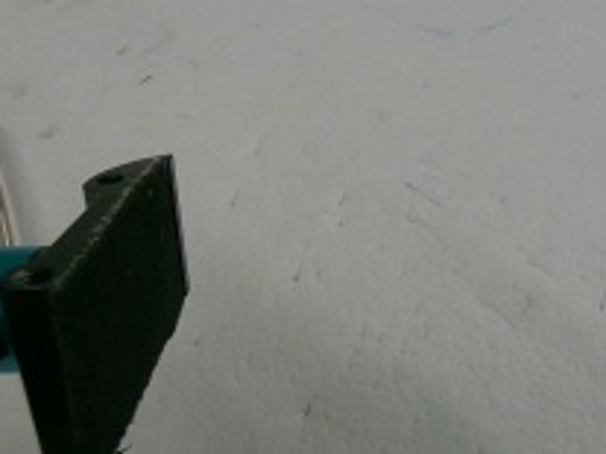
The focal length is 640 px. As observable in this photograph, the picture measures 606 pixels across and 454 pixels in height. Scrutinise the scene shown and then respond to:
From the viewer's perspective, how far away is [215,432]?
132 millimetres

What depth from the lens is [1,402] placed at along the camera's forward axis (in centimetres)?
12.4

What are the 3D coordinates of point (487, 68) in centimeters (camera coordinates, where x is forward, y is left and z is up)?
(20.5, -6.1, 5.2)

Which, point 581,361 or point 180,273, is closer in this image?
point 180,273

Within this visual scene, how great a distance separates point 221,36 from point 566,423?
5.92 inches

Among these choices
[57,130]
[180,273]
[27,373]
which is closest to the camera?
[27,373]

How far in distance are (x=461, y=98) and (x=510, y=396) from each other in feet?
0.32

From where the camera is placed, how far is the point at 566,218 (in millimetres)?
170

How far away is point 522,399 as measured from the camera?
0.14 metres

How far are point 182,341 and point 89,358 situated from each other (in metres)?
0.07

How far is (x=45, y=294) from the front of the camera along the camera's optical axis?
7.0 centimetres

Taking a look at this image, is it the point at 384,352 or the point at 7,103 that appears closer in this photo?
the point at 384,352

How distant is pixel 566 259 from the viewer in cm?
16.1

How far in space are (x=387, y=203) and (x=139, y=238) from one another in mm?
90

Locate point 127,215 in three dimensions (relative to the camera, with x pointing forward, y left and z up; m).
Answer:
(0.089, 0.023, 0.002)

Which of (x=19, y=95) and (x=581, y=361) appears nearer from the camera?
(x=581, y=361)

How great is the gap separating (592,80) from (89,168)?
0.16m

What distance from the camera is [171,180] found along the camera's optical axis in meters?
0.10

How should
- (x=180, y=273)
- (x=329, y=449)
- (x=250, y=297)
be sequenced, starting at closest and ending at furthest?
1. (x=180, y=273)
2. (x=329, y=449)
3. (x=250, y=297)

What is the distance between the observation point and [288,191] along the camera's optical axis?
0.17 metres

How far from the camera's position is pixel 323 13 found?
216 mm

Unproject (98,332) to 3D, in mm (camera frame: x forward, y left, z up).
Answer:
(80, 25, -13)
